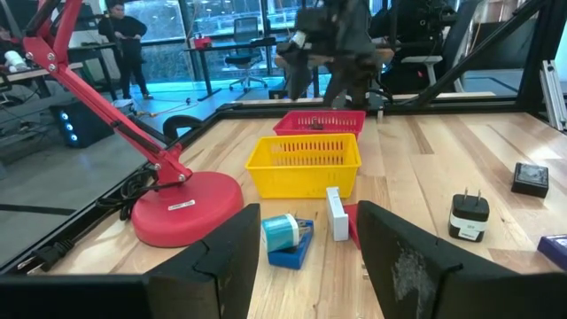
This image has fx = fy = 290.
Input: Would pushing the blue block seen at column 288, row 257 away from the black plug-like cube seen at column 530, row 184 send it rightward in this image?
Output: no
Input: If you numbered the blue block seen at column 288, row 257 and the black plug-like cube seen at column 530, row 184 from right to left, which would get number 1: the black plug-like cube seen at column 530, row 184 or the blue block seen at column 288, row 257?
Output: the black plug-like cube
